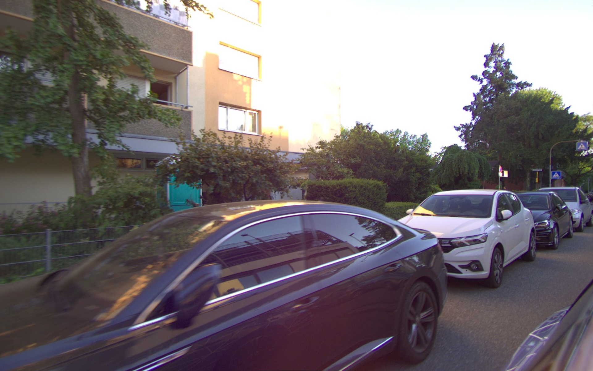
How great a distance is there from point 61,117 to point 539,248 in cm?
1099

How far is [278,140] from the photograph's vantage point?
54.0 ft

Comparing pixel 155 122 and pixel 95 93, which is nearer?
pixel 95 93

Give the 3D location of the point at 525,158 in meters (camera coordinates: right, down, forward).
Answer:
(27.52, -2.66, 36.28)

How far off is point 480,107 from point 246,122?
36.4m

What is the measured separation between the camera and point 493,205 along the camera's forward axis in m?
5.38

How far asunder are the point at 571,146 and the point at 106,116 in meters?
44.5

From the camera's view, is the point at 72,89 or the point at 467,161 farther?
the point at 467,161

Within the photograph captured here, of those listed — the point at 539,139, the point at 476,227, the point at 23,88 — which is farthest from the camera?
the point at 539,139

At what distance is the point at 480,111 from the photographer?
39839 mm

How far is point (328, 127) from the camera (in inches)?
805

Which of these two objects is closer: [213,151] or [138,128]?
[213,151]

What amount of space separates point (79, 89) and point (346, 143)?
9.32m

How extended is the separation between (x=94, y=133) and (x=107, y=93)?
344cm

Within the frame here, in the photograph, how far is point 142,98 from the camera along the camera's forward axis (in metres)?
6.00

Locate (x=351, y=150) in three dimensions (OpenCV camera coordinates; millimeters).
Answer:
(2465, -1267, 12760)

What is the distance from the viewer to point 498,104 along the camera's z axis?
125ft

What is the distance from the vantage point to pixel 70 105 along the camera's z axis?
636 cm

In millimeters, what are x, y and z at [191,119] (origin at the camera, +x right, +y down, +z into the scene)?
(-3993, -2372, 12184)

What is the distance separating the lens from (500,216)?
535 cm

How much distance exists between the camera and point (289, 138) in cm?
1818

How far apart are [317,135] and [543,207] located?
13081 millimetres

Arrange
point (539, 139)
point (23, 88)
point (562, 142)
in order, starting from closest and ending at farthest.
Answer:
point (23, 88) → point (562, 142) → point (539, 139)
